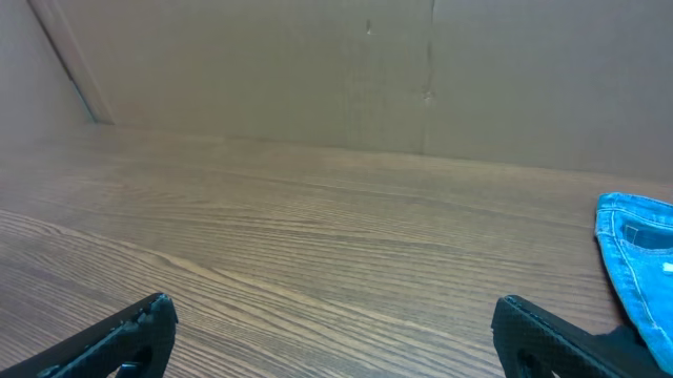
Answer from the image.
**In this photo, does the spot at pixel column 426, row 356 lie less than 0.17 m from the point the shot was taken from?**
No.

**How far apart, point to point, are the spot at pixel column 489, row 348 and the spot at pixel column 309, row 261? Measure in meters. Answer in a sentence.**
I get 0.195 m.

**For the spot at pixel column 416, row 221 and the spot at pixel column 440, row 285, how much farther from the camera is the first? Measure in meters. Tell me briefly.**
Around 0.101 m, I think.

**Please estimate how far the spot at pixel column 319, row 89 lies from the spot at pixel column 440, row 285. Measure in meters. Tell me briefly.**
Around 0.429 m, point to point.

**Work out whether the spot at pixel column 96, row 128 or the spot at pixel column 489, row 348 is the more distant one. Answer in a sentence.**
It would be the spot at pixel column 96, row 128.

